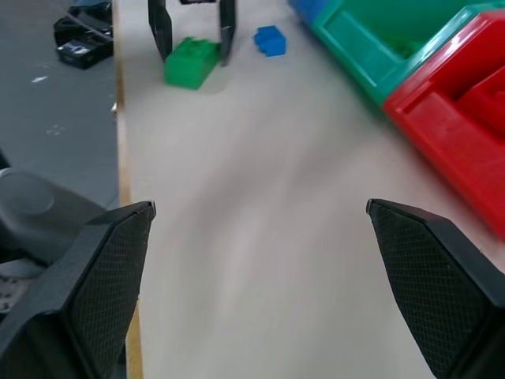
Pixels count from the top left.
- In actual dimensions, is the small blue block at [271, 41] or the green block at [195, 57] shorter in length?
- the small blue block
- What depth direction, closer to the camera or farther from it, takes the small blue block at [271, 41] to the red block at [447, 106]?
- closer
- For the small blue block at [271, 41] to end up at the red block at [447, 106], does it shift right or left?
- right
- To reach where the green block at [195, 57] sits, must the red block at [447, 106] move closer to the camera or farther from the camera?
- farther
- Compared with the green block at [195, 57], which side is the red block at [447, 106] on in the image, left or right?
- right
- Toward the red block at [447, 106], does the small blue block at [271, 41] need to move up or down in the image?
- down
